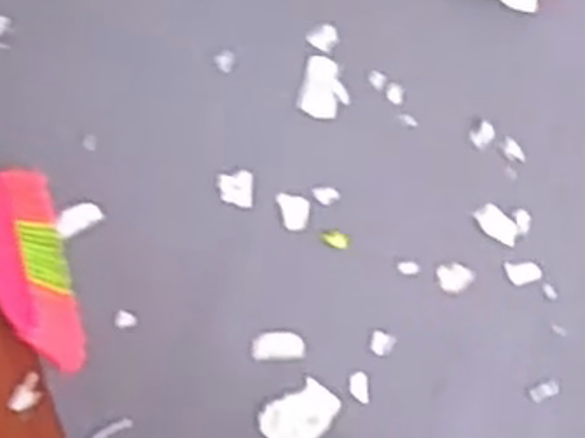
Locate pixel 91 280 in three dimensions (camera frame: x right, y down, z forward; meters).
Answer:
(-0.293, 0.091, 1.775)

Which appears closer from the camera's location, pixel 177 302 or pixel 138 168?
pixel 177 302

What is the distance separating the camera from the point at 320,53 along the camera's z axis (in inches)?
77.21

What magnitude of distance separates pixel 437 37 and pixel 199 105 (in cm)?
41.6

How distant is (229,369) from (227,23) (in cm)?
66.7

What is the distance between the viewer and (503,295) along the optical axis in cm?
166.7

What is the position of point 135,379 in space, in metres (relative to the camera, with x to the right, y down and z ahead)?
(-0.219, 0.229, 1.694)

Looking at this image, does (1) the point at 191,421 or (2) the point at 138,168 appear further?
(2) the point at 138,168

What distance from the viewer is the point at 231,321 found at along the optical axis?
1.701 metres

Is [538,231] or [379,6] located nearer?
[538,231]

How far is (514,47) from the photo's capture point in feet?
6.196

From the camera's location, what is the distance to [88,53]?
6.738ft

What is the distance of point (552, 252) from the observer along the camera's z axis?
169.1cm

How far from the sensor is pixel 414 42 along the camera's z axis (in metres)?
1.928

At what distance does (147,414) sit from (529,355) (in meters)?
0.546

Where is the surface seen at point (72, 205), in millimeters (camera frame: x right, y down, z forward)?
(-340, -22, 1882)

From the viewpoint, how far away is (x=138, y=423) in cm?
166.1

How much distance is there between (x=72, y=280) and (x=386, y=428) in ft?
1.726

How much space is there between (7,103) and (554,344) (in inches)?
39.55

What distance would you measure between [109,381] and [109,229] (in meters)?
0.256

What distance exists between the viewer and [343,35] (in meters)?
1.964
